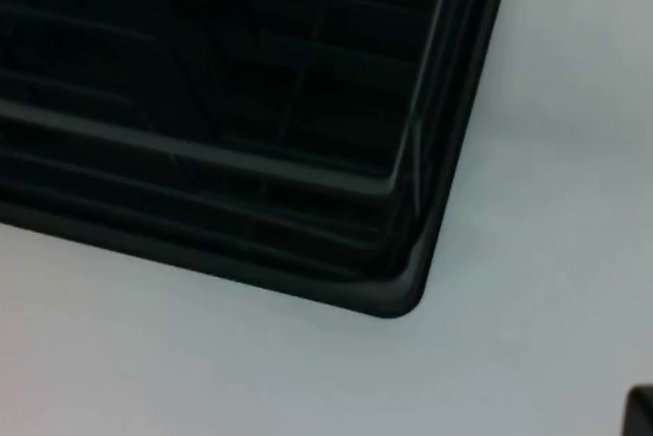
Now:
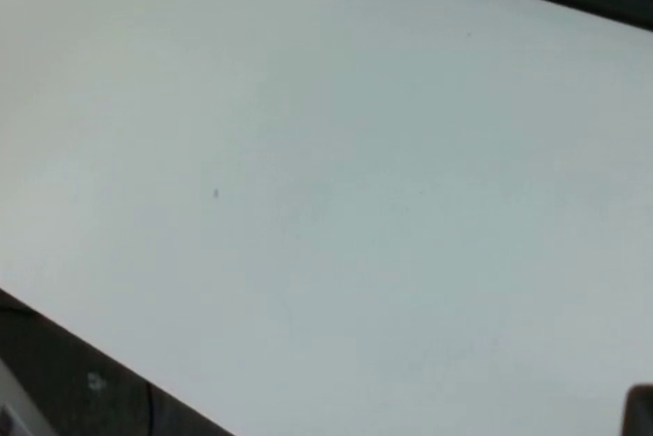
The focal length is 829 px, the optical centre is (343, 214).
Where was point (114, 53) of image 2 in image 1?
out of view
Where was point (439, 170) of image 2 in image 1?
[46, 432]
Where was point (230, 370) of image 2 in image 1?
out of view
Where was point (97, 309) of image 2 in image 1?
out of view
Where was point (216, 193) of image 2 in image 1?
out of view
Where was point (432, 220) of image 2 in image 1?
out of view
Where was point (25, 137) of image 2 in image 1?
out of view
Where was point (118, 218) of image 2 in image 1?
out of view
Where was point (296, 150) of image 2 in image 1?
out of view
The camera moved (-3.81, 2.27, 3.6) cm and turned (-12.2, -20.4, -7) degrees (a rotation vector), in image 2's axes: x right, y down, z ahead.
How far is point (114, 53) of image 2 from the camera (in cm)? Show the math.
Match in image 1: out of view, so can't triangulate
Depth ≈ 41.6 cm
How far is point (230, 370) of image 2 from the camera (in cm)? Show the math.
Match in image 1: out of view, so can't triangulate
Depth ≈ 37.0 cm
